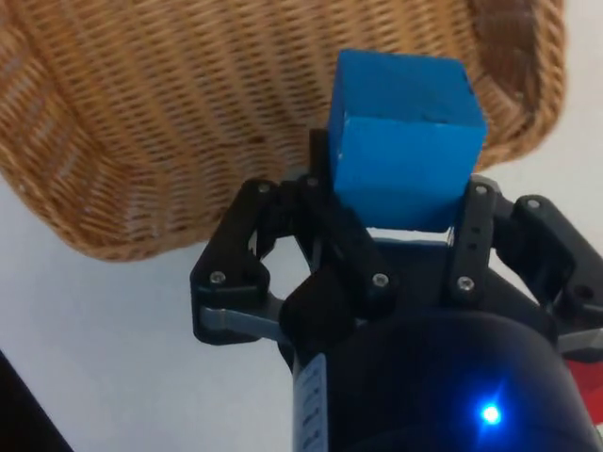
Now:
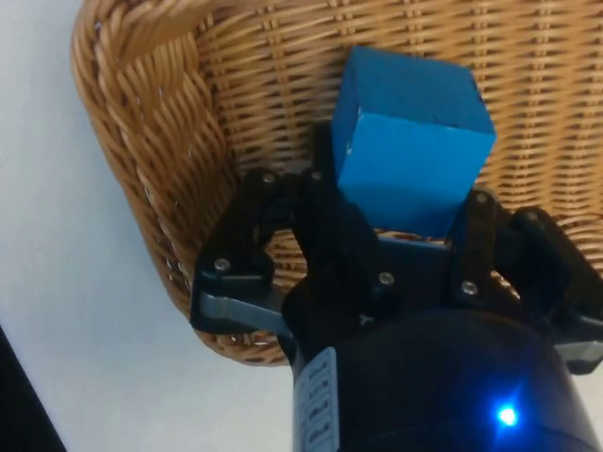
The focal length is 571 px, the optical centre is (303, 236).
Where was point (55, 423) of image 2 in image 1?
[12, 364]
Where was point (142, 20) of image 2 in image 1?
out of view
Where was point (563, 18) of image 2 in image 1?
out of view
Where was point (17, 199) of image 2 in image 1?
out of view
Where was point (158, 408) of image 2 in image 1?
[92, 340]
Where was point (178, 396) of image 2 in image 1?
[105, 327]
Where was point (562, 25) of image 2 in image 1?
out of view
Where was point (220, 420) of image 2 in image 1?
[148, 347]
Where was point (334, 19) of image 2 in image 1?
out of view
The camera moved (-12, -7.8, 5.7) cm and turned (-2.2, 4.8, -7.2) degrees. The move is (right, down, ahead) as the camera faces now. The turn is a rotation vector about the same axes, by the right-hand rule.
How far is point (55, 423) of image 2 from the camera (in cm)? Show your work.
Match in image 1: (12, 364)
Lens distortion: small
Without the rotation = (12, 364) rotated by (2.2, -4.8, 7.2) degrees = (-62, 305)
Disparity in y = 305 - 423 = -118 px
Pixels from centre = 305 - 236 = 69 px
Depth = (focal length · move down - pixels from centre · move ahead) / disparity = (571 · (-7.8) - 69 · 5.7) / (-118) = (-4453.8 - 393.3) / (-118) = -4847.1 / (-118) = 41.1 cm
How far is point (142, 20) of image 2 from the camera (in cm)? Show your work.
Match in image 1: out of view, so can't triangulate
Estimated depth ≈ 18.2 cm
